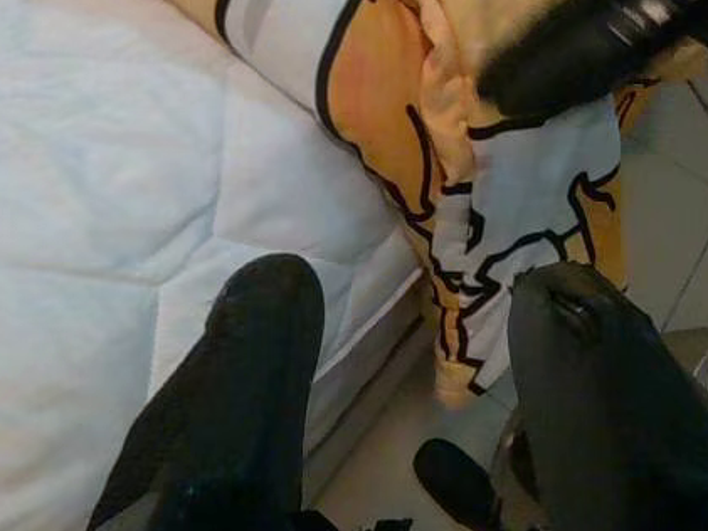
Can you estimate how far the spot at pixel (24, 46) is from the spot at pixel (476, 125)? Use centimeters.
Around 21.9 centimeters.
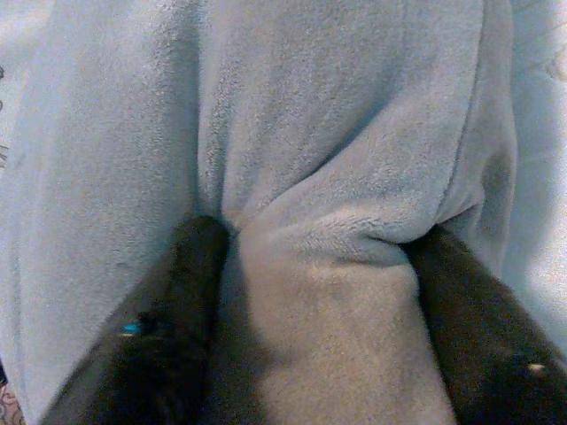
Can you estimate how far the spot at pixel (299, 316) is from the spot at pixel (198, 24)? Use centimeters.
Around 7.9 centimeters.
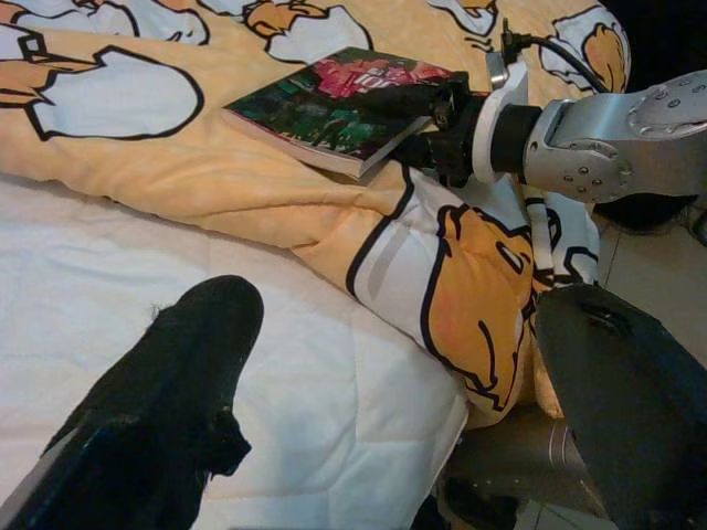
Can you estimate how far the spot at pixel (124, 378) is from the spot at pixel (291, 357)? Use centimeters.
Around 23.2 centimeters.
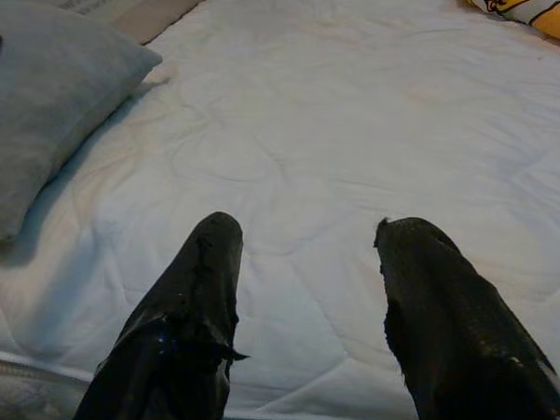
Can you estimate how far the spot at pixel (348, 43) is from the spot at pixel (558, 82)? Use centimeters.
Around 36.0 centimeters.
